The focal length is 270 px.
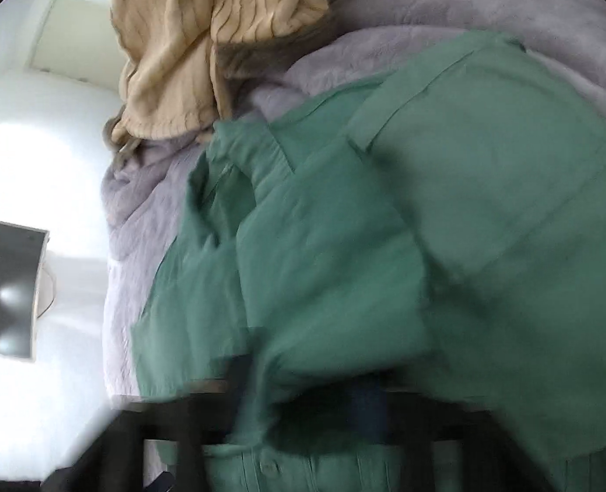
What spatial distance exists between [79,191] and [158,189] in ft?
4.421

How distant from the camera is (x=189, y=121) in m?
0.287

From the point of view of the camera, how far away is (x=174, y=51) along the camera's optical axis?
214mm

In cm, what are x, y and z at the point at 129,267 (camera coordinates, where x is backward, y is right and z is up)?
(-45.2, -34.3, -3.7)

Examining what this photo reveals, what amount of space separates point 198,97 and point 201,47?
0.063 metres

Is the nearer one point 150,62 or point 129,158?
point 150,62

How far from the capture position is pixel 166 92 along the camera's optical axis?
26.5 cm

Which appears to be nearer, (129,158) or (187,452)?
(187,452)

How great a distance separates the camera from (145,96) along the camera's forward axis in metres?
0.264

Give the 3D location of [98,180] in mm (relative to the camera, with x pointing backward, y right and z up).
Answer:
(-1322, -1310, 448)

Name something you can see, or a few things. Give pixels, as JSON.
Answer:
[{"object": "jacket", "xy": [506, 232]}, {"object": "dark screen", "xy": [8, 288]}]

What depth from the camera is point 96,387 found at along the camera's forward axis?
913 millimetres

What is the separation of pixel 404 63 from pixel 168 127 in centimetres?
28.9

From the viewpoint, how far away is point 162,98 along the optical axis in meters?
0.272

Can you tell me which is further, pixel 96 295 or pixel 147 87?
pixel 96 295

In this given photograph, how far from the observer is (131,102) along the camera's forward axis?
26.6 cm

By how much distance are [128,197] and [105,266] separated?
1.095m

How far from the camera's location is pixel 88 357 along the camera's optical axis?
3.125 ft
